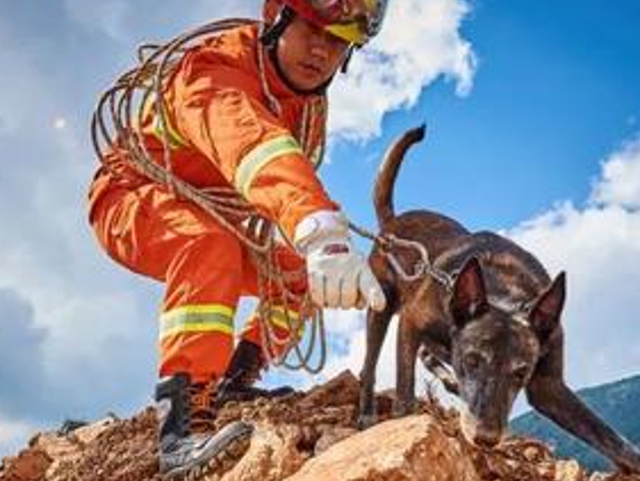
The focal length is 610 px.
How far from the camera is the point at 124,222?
4.40 meters

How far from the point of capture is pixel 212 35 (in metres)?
4.55

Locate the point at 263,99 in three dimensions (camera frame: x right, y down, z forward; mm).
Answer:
(-338, -897, 4299)

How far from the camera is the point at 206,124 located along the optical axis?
11.7ft

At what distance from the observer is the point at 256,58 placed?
4427 millimetres

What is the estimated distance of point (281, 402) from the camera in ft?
15.6

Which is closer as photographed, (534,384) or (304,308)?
(534,384)

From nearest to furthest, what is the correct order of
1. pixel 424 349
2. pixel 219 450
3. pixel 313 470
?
pixel 313 470 < pixel 219 450 < pixel 424 349

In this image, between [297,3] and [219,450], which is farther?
[297,3]

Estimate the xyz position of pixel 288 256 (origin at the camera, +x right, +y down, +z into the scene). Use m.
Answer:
(-0.22, 0.16, 4.93)

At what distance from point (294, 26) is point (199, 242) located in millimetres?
1648

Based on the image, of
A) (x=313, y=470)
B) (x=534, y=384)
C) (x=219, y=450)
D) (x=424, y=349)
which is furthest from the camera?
(x=424, y=349)

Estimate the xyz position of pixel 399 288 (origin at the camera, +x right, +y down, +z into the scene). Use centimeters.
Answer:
(67, 41, 487)

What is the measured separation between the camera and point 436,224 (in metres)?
5.33

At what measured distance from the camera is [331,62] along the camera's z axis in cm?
455

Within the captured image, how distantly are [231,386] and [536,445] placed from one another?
2543 millimetres

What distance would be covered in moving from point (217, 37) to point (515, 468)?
3415 mm

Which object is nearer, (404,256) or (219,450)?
(219,450)

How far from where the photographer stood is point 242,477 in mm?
2913

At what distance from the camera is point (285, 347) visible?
16.5ft

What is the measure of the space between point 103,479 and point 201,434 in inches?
24.0

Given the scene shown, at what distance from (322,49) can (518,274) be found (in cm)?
210

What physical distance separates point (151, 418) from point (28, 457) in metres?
1.01
